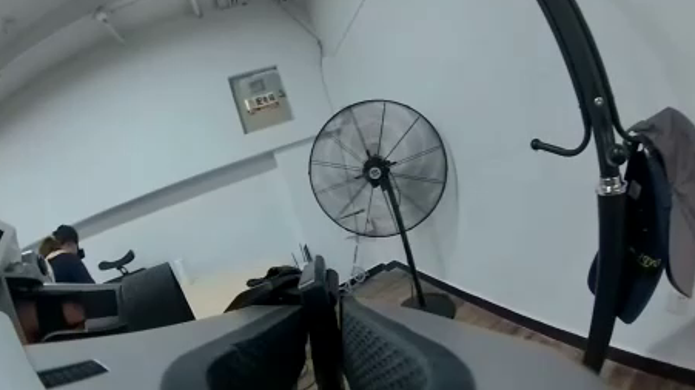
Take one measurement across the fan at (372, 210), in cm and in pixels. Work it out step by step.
Real size ≈ 70.6 cm
Edge pixels: (327, 213), (435, 207)
Apparent size = √((435 − 327)² + (213 − 207)²) = 108 px
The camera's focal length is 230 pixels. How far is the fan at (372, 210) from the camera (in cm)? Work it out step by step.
Depth = focal length × real size ÷ apparent size = 230 × 70.6 ÷ 108 = 150.4 cm
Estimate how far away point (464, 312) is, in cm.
139.8
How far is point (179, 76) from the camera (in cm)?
206.5
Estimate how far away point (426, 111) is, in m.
1.359
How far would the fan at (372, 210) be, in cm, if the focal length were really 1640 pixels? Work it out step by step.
Depth = focal length × real size ÷ apparent size = 1640 × 70.6 ÷ 108 = 1072.1 cm
